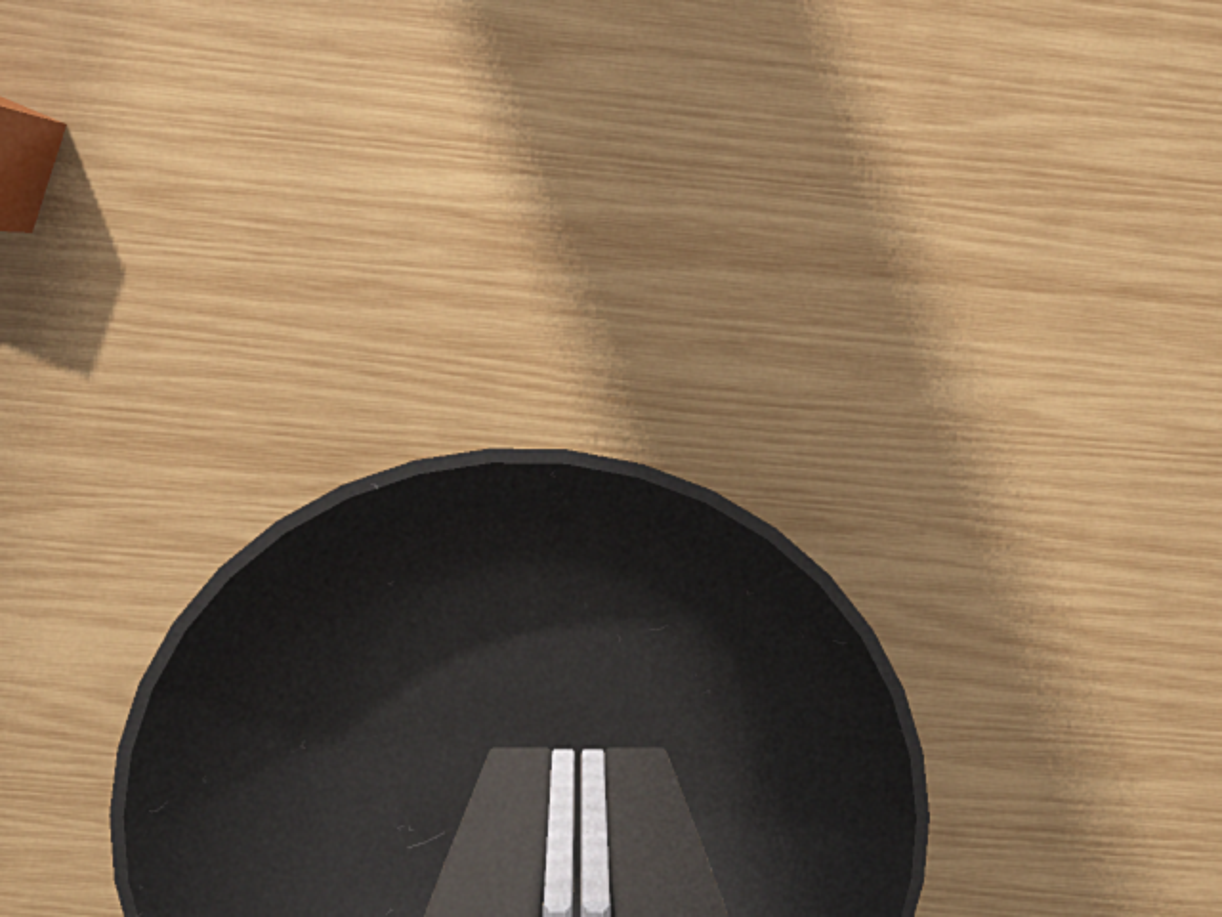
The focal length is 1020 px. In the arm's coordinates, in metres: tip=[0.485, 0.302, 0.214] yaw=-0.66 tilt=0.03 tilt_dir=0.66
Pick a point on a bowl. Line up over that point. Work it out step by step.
Bowl: pixel (512, 637)
Going straight down, the gripper lands at: (575, 514)
Gap right in the picture: about -0.015 m
Gap up in the picture: about -0.037 m
Picture right, in the arm's axes = (cos(yaw), sin(yaw)) = (cos(-0.66), sin(-0.66)) = (0.790, -0.613)
Picture up, in the arm's axes = (-sin(yaw), cos(yaw)) = (0.613, 0.790)
Move = gap right * picture right + gap up * picture up = -0.015 * (0.790, -0.613) + (-0.037) * (0.613, 0.790) = (-0.035, -0.020) m
Target = tip + move = (0.485, 0.302) + (-0.035, -0.020) = (0.450, 0.282) m
Length of the move = sqrt((-0.035)^2 + (-0.020)^2) = 0.040 m
Already lined up (within 0.02 m)? 0.040 >= 0.02, so no
